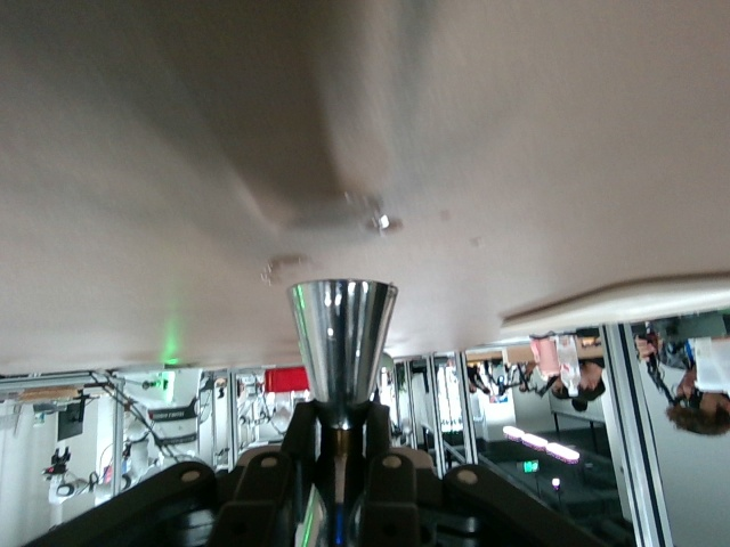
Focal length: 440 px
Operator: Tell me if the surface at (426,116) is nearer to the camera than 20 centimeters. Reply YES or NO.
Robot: YES
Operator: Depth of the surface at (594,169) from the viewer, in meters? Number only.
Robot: 0.134
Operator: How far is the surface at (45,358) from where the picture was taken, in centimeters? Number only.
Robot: 60.1
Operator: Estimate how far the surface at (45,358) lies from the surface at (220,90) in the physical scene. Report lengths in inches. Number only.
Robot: 26.8
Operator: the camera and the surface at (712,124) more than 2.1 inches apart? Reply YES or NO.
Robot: YES
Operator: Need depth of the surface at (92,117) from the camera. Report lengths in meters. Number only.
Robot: 0.088
